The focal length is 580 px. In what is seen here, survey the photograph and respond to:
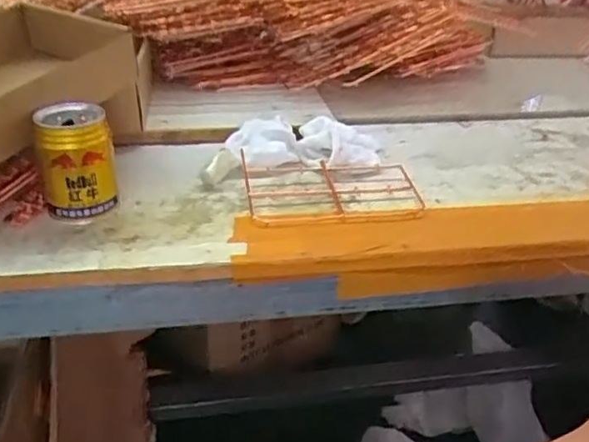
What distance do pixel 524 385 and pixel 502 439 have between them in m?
0.113

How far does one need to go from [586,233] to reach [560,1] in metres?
0.813

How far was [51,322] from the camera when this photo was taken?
1.585 feet

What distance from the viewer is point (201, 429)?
1039mm

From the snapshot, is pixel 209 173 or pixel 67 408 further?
pixel 67 408

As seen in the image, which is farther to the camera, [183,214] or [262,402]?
[262,402]

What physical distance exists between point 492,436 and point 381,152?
0.734m

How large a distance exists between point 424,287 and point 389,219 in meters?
0.069

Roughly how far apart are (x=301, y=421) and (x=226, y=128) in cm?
63.0

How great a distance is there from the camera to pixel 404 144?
0.686 m

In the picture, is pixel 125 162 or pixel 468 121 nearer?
pixel 125 162

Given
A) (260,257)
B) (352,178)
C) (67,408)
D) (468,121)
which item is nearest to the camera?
(260,257)

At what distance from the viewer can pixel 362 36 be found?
31.46 inches

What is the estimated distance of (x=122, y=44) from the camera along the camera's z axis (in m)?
0.581

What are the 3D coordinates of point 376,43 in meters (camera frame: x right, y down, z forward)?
(0.111, -0.241, 0.787)

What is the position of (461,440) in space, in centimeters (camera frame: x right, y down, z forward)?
(32.2, 42.4, 112.5)

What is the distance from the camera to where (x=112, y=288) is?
472mm

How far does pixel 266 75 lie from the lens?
0.793 metres

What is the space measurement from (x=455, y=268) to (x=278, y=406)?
657 millimetres

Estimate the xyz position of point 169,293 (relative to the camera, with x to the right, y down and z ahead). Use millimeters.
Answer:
(-105, 60, 487)

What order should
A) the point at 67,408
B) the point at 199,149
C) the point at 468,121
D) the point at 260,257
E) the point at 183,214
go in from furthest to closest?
the point at 67,408
the point at 468,121
the point at 199,149
the point at 183,214
the point at 260,257

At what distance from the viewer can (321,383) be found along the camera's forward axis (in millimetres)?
1108

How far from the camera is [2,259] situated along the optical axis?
47.1 cm
